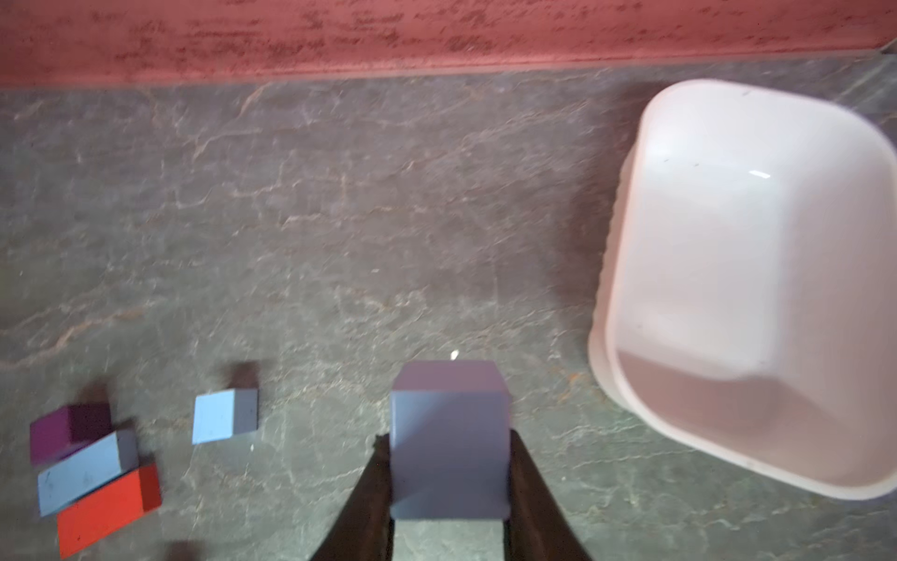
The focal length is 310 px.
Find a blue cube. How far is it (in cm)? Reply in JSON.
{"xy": [225, 413], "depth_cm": 22.5}
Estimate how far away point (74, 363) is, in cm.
27.4
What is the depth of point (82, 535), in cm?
22.1
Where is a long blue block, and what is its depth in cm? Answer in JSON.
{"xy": [107, 458], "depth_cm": 23.4}
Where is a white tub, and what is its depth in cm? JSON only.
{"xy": [743, 340], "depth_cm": 24.3}
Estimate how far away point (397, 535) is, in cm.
22.2
